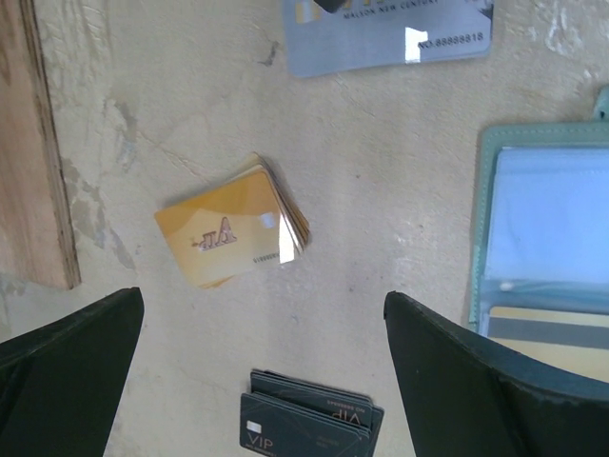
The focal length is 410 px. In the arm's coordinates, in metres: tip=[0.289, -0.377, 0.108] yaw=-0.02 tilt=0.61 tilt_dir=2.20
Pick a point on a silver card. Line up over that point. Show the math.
Silver card: at (380, 32)
Where the gripper would land: (333, 220)
Gap right in the picture ≈ 0.020 m
Gap up in the picture ≈ 0.093 m
Picture right, in the arm's axes = (cos(yaw), sin(yaw)) = (cos(-0.02), sin(-0.02)) = (1.000, -0.020)
Picture up, in the arm's axes = (-sin(yaw), cos(yaw)) = (0.020, 1.000)
Move = gap right * picture right + gap up * picture up = 0.020 * (1.000, -0.020) + 0.093 * (0.020, 1.000) = (0.022, 0.093) m
Goal = tip + move = (0.289, -0.377) + (0.022, 0.093) = (0.311, -0.284) m
Length of the move = sqrt(0.022^2 + 0.093^2) = 0.096 m
Lined up to begin with (within 0.02 m)? 0.096 >= 0.02, so no
